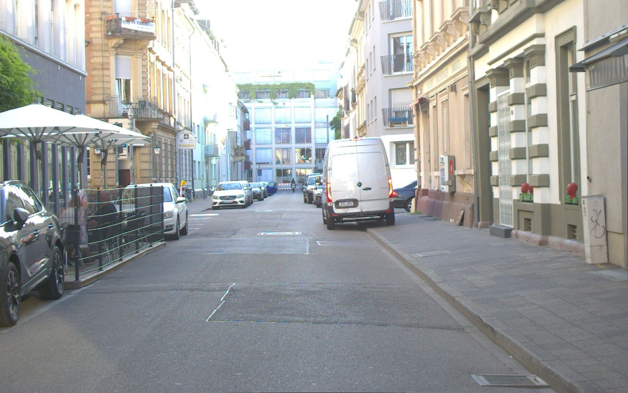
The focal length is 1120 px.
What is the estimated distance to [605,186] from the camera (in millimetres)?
16390

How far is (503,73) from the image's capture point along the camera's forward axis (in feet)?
78.3

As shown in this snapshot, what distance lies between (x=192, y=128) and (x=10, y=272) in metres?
62.3

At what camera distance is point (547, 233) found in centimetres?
2010

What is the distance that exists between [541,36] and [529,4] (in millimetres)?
1292

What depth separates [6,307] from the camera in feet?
38.1

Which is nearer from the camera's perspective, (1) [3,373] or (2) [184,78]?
(1) [3,373]

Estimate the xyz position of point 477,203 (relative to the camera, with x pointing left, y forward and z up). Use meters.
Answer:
(-4.30, 29.22, -0.30)

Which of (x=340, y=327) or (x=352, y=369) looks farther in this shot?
(x=340, y=327)

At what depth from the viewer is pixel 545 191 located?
66.2 feet

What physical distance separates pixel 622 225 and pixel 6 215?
8224 millimetres

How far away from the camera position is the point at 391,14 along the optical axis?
5596 centimetres

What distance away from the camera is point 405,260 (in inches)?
873

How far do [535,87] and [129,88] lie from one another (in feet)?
135

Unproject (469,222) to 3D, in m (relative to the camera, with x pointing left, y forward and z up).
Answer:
(-4.14, 29.37, -0.79)

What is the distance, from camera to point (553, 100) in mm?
19726

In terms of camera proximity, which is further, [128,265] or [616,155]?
[128,265]

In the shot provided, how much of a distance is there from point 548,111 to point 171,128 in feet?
143

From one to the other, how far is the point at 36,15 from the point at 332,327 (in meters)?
21.6

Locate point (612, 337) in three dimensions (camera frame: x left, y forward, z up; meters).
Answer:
(-2.79, 10.40, -1.34)

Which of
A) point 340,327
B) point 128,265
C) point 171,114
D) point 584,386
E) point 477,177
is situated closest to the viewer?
point 584,386

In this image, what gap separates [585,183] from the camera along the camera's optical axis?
61.2 ft

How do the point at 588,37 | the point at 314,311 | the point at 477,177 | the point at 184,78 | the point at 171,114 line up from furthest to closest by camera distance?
1. the point at 184,78
2. the point at 171,114
3. the point at 477,177
4. the point at 588,37
5. the point at 314,311
